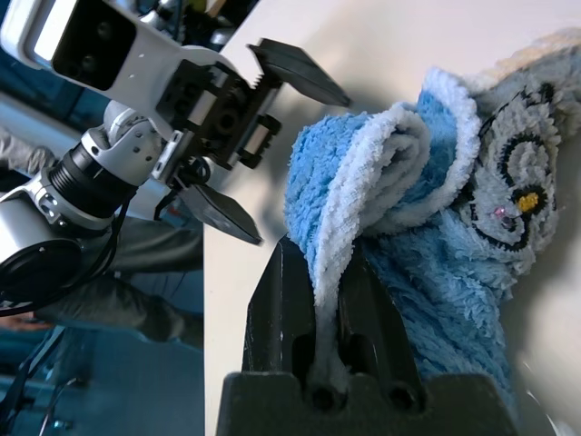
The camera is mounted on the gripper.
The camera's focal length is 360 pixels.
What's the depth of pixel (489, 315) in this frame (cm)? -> roughly 9.3 cm
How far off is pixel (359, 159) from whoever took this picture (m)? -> roughly 0.096 m
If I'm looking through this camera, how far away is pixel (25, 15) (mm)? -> roughly 154 mm
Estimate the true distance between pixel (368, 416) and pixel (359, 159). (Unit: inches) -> roughly 2.4 in
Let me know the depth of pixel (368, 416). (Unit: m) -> roughly 0.058 m
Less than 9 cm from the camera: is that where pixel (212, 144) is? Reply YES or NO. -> NO
